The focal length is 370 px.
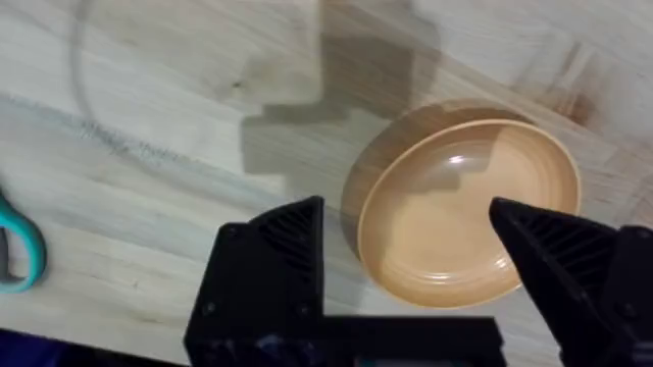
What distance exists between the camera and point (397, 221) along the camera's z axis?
30.9cm

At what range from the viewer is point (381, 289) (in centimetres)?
31.2

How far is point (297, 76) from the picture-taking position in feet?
0.831

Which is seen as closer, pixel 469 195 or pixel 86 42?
pixel 86 42

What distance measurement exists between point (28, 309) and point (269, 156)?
0.843ft

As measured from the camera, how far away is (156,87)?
249 millimetres

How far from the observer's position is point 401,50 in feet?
0.823

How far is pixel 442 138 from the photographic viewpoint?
277 mm

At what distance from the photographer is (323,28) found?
24.1cm

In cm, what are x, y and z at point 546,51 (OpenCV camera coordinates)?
(15.5, -9.5, 25.9)

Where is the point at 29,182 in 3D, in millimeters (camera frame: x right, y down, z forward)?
(-216, -3, 272)

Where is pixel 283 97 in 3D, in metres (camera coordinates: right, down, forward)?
(-0.028, -0.063, 0.258)

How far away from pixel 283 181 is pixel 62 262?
19.5cm

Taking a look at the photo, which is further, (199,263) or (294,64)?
(199,263)

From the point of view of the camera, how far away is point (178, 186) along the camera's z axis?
28.1 cm

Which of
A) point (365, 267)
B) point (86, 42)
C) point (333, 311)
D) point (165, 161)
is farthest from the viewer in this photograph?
point (333, 311)

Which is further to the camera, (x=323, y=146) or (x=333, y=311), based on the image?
(x=333, y=311)

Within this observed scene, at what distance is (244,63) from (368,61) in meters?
0.084

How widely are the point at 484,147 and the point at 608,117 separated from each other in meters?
0.097

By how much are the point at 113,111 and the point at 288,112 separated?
11.9 centimetres

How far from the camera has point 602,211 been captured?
319mm

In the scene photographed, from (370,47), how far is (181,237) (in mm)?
205

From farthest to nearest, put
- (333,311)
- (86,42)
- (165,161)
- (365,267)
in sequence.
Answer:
(333,311) → (365,267) → (165,161) → (86,42)
